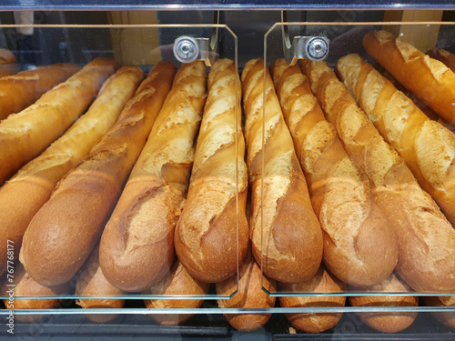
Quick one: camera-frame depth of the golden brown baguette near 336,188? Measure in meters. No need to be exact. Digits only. 0.58
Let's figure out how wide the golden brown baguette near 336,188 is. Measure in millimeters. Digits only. 74
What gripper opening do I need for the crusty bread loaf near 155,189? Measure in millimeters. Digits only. 75
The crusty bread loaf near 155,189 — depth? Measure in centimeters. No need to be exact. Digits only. 58
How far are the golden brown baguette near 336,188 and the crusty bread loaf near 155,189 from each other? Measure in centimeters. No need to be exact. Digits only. 24
